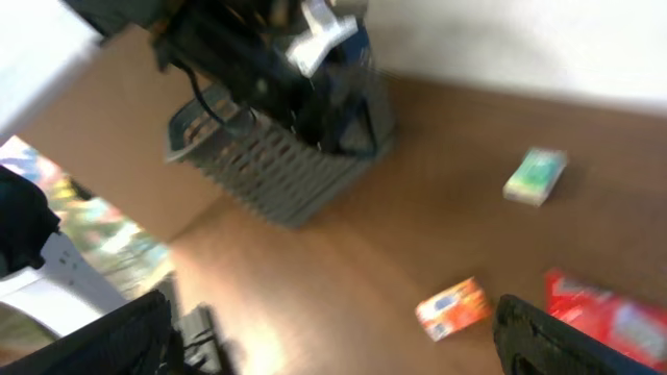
To widen the gap between the red snack packet seen at 623,323 and the orange packet seen at 456,307 by moving only the orange packet seen at 456,307, should it be shoved right or left in the image? Answer: Left
In image pixels, stepping by dx = x of the red snack packet seen at 623,323 minus x of the orange packet seen at 456,307 moves you which way, left or right? Answer: Right
